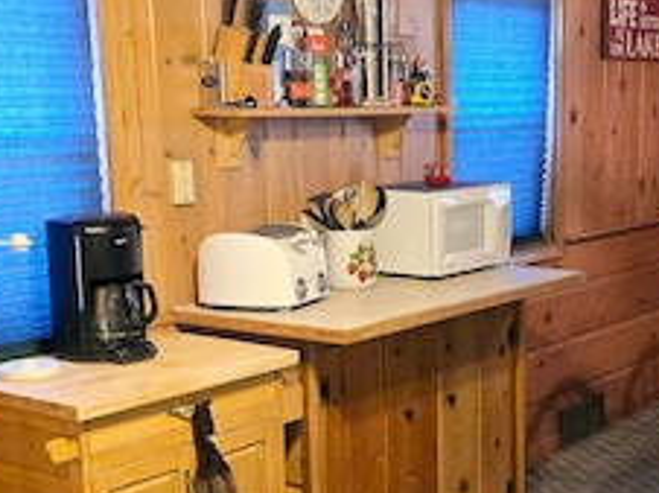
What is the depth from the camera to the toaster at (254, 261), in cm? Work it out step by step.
Edges: (195, 274), (327, 263)
True size parallel to the image plane ~ 36.2 cm
Size in pixels = sqrt((327 - 195)**2 + (274 - 263)**2) = 132 px
Focal length ~ 1240 px
Depth = focal length * true size / size in pixels = 1240 * 36.2 / 132 = 340.1 cm
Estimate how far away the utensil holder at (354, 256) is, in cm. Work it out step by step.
Edges: (351, 229), (351, 290)
True size parallel to the image plane ~ 18.4 cm
Size in pixels = 290 - 229 = 61 px
Depth = focal length * true size / size in pixels = 1240 * 18.4 / 61 = 374.0 cm
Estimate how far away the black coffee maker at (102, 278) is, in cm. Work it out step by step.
Edges: (101, 212), (101, 361)
True size parallel to the image plane ~ 36.3 cm
Size in pixels = 361 - 212 = 149 px
Depth = focal length * true size / size in pixels = 1240 * 36.3 / 149 = 302.1 cm
